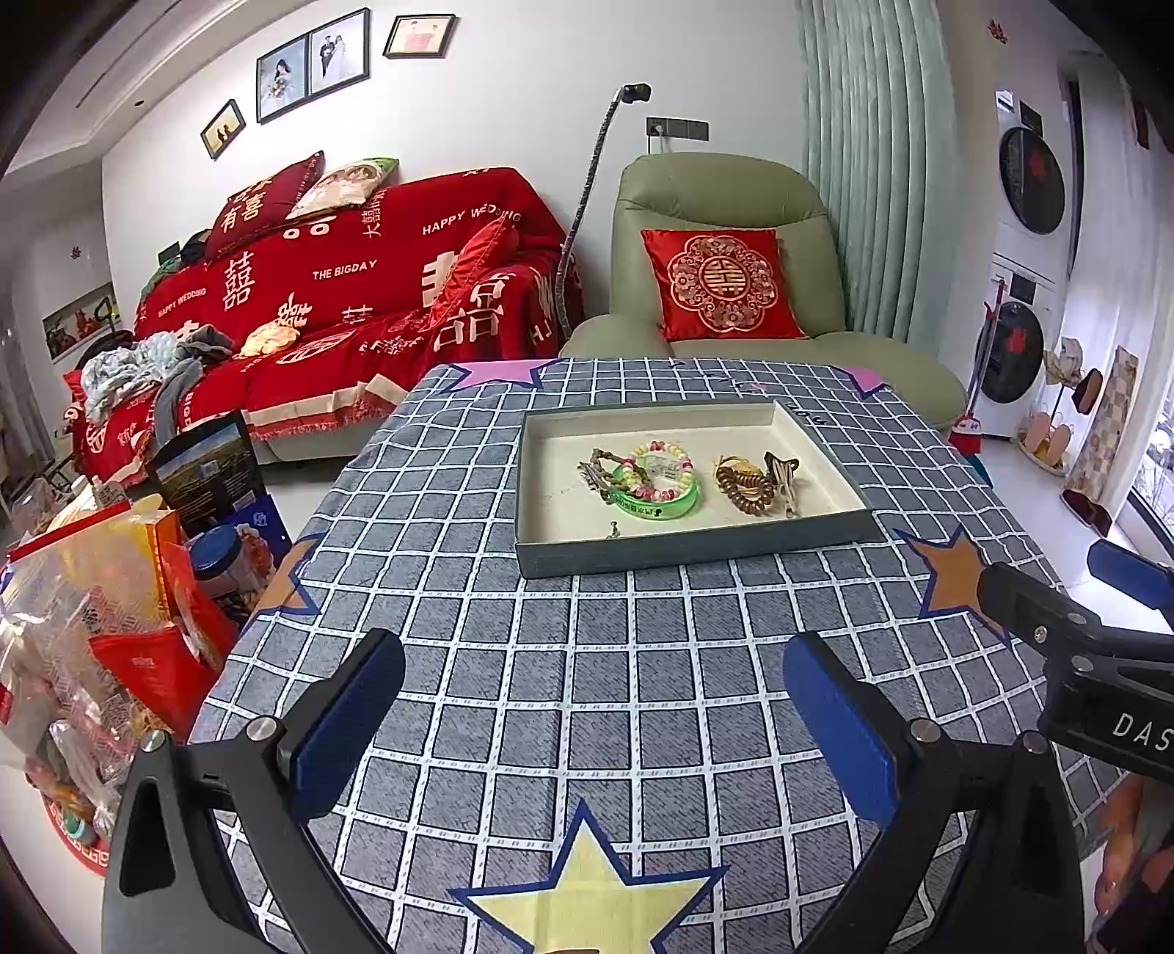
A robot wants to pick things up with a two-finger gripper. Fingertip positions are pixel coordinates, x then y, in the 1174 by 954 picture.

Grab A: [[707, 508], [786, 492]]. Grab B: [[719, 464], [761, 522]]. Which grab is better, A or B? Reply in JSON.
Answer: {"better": "B", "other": "blocked"}

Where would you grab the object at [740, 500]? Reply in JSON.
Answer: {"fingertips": [[712, 466], [764, 521]]}

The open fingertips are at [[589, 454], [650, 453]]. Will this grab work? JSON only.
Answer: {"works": false, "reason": "misses"}

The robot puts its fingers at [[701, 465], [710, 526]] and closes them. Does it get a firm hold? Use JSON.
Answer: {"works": false, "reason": "slips"}

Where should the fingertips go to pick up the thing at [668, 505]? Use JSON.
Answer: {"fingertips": [[584, 489], [657, 489]]}

